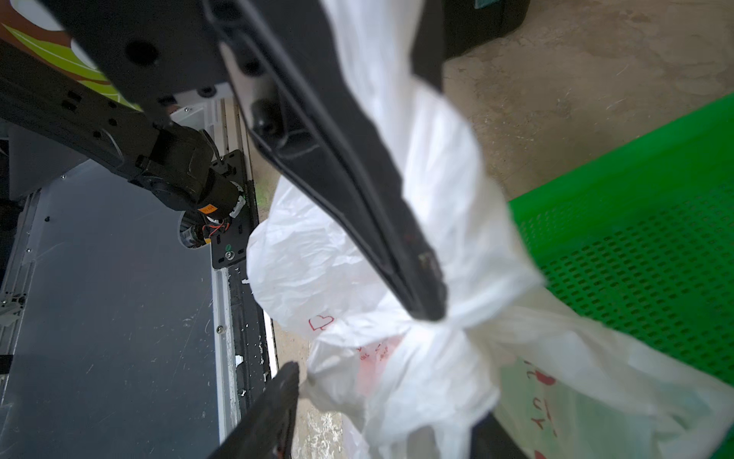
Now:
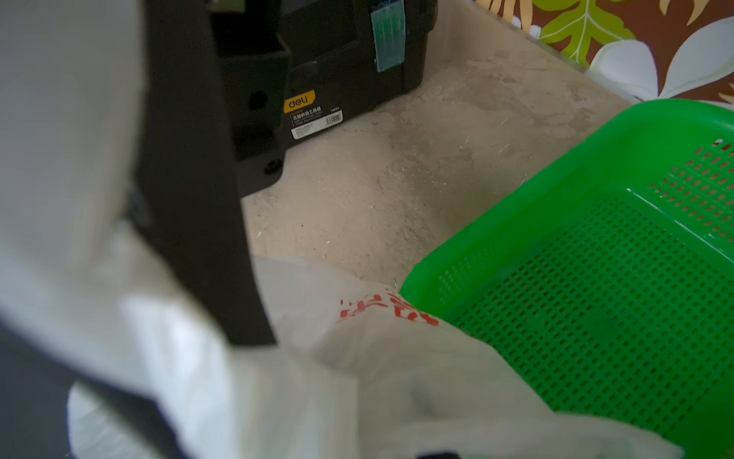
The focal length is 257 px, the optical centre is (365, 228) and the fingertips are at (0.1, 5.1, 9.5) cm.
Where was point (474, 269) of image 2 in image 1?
[552, 228]
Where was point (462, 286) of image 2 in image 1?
[534, 245]
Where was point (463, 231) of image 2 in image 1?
[541, 187]
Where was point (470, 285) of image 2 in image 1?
[543, 246]
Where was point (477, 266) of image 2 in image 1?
[556, 226]
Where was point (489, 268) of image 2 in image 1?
[568, 232]
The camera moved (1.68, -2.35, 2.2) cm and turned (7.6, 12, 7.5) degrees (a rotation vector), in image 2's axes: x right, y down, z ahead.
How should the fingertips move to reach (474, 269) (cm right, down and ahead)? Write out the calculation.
Same point in image 1: (552, 228)
Lens distortion: small, but non-square pixels can throw off triangulation
Depth ≈ 26.5 cm
Right of the camera ≈ 11.3 cm
Down from the camera ≈ 3.9 cm
Offset = (right, down, depth) − fingertips = (11.3, 3.9, 26.5) − (0.1, 5.1, 9.5) = (11.2, -1.2, 17.0) cm
Would the fingertips close on that exact spot? no
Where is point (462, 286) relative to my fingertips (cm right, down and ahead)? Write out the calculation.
Same point in image 1: (534, 245)
Lens distortion: small, but non-square pixels can throw off triangulation
Depth ≈ 27.7 cm
Right of the camera ≈ 10.4 cm
Down from the camera ≈ 5.8 cm
Offset = (right, down, depth) − fingertips = (10.4, 5.8, 27.7) − (0.1, 5.1, 9.5) = (10.3, 0.7, 18.2) cm
Would the fingertips close on that exact spot? no
